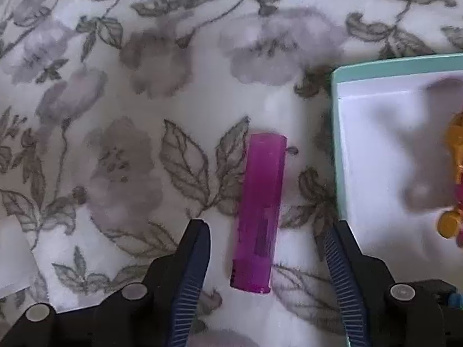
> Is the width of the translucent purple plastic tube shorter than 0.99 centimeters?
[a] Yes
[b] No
b
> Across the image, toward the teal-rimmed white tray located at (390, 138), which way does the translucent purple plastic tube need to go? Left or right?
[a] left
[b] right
b
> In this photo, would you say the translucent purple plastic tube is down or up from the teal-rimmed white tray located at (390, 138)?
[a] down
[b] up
a
